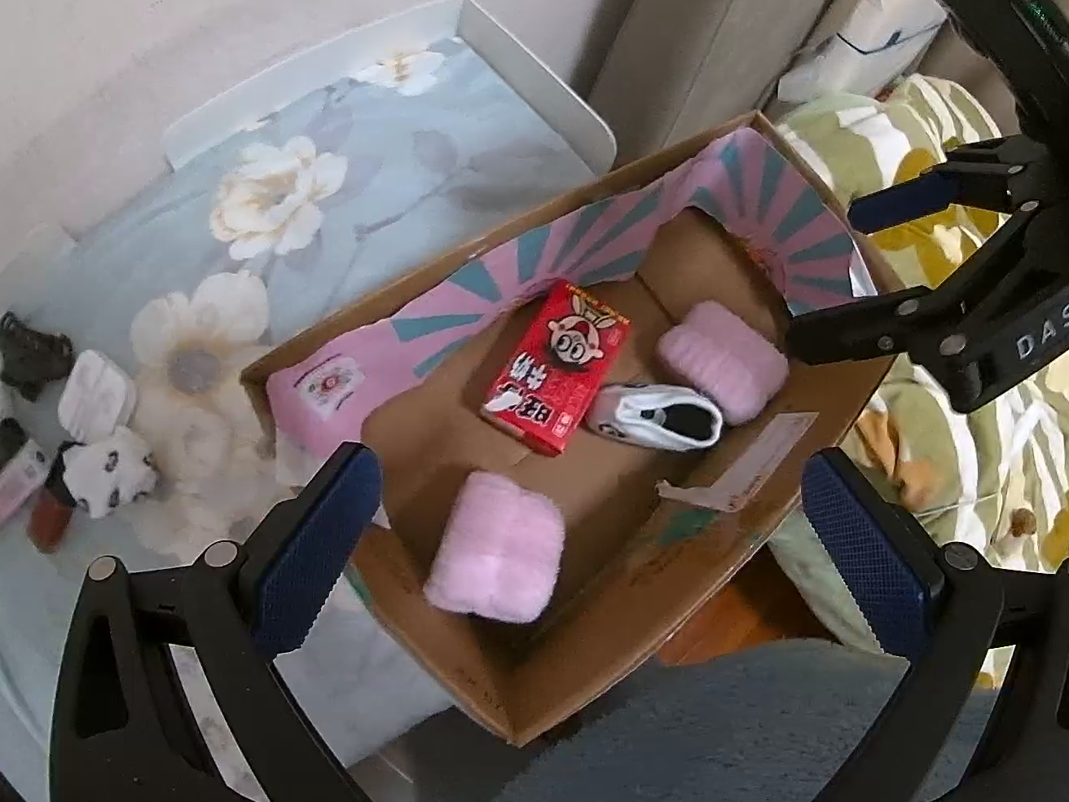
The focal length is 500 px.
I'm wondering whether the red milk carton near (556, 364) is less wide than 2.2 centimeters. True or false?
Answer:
false
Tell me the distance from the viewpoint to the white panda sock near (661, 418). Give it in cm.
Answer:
27.3 centimeters
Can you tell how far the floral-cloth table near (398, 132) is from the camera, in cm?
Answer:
33.5 centimeters
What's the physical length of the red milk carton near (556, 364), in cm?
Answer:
9.0 centimeters
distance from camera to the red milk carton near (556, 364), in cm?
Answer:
27.2 centimeters
